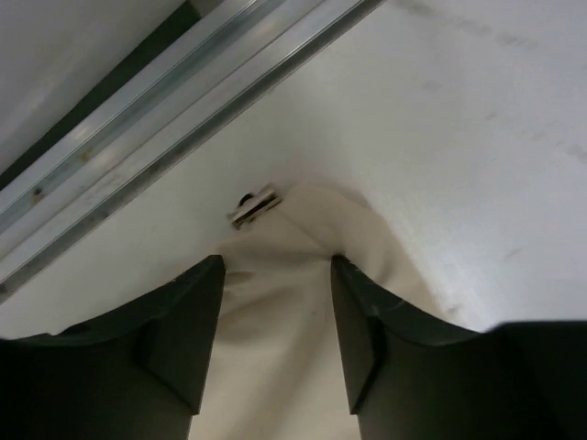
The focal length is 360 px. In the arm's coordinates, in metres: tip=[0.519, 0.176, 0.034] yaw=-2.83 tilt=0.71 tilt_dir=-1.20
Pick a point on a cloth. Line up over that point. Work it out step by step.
Cloth: pixel (276, 380)
Where the gripper would land: (282, 262)
Error right in the picture ≈ -0.003 m
Error up in the picture ≈ -0.053 m
Picture right, in the arm's axes = (cos(yaw), sin(yaw)) = (cos(-2.83), sin(-2.83)) = (-0.952, -0.307)
Picture up, in the arm's axes = (-sin(yaw), cos(yaw)) = (0.307, -0.952)
Move = error right × picture right + error up × picture up = -0.003 × (-0.952, -0.307) + (-0.053) × (0.307, -0.952) = (-0.013, 0.051) m
New position = tip + move = (0.519, 0.176) + (-0.013, 0.051) = (0.506, 0.227) m
Length of the move = √((-0.013)² + 0.051²) = 0.053 m
Lined up before moving (within 0.02 m)? 0.053 ≥ 0.02, so no
